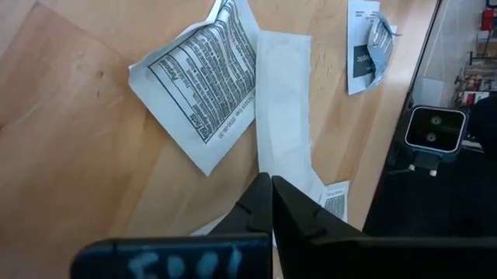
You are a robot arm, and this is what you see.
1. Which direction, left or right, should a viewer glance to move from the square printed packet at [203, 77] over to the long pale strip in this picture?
Right.
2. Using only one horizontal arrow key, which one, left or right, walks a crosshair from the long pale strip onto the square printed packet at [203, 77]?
Left.
